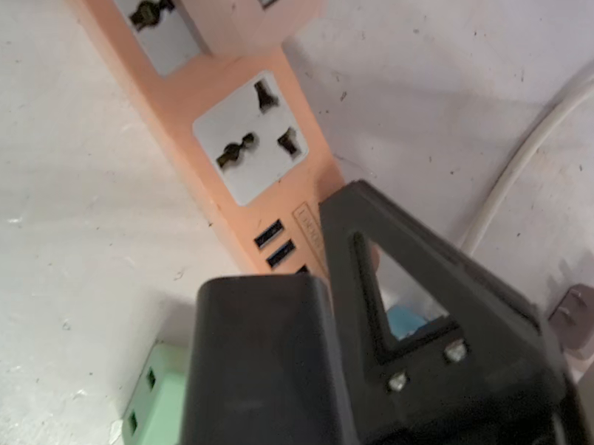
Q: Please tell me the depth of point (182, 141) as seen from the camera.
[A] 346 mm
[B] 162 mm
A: B
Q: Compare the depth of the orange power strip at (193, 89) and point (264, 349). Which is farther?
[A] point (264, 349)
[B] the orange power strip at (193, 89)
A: B
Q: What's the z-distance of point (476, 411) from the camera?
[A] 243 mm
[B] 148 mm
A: B
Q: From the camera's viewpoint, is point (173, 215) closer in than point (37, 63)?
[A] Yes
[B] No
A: B
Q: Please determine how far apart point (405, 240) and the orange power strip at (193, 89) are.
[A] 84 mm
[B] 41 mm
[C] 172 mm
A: A
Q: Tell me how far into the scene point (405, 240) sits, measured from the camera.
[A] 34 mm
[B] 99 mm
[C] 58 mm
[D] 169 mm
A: D
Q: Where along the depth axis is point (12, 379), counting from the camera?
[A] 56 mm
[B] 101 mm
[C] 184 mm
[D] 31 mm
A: C
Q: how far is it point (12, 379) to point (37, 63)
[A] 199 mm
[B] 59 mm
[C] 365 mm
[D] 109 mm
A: D
